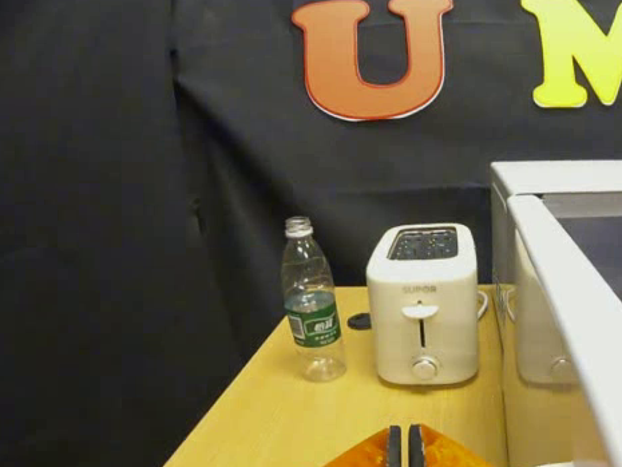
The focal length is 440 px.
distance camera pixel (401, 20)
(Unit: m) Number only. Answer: 0.719
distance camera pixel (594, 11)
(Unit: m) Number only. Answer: 0.618
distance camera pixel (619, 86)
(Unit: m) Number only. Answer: 0.644
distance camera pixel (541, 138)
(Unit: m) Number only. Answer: 0.713
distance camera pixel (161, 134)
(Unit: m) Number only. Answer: 0.771
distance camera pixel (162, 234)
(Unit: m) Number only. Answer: 0.784
